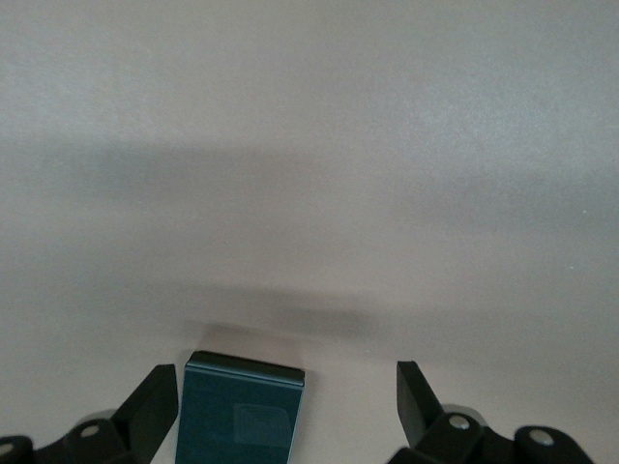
Given the phone seen at <240, 411> and the spot at pixel <234, 21>, the farther one from the lens is the phone seen at <240, 411>.
Relative to the camera, the spot at pixel <208, 320> sits at a depth of 22.8 centimeters.
In camera coordinates, the spot at pixel <167, 141> has a depth of 20.5 centimeters.
The spot at pixel <382, 323> lies at roughly 22.4 centimeters from the camera.
A straight line from the spot at pixel <382, 323> to the phone seen at <240, 411> would be 9.9 centimeters long.
From the lens, the spot at pixel <428, 323> is about 22.3 centimeters away.
